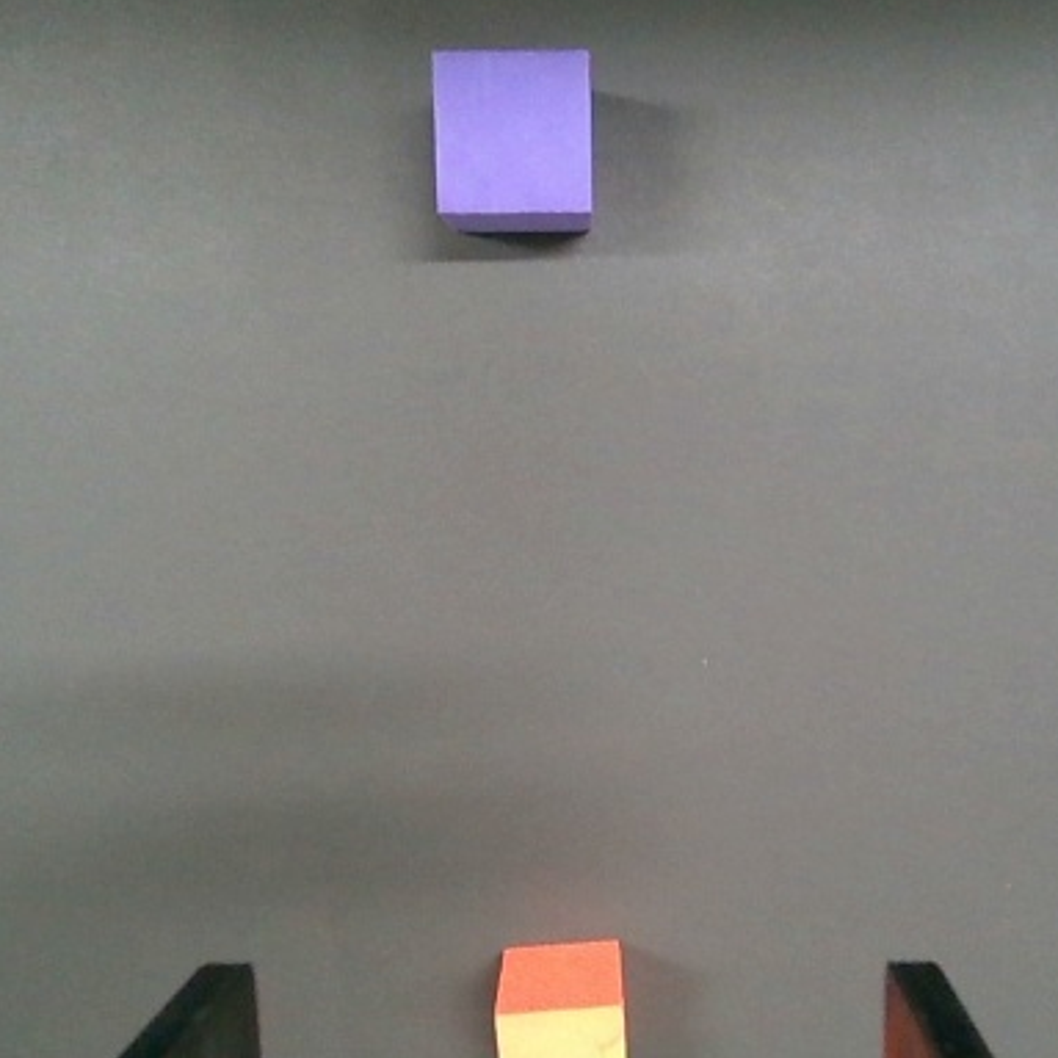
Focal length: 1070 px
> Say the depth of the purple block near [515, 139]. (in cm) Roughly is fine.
42 cm
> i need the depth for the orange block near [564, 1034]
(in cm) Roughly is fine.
51 cm
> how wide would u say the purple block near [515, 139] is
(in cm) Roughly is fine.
6 cm
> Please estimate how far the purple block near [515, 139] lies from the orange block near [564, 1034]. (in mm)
398 mm
